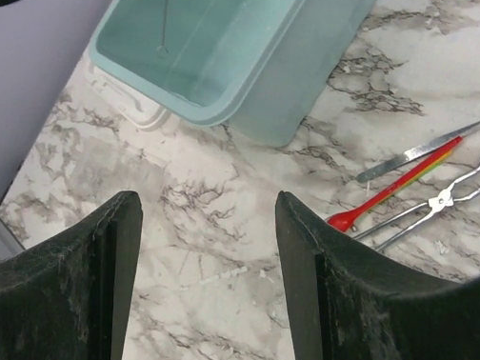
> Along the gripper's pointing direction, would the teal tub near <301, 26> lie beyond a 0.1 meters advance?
Yes
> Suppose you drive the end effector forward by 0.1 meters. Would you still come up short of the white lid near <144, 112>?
Yes
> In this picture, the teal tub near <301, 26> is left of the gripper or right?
Right
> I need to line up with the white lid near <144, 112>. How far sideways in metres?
Left by 0.097 meters
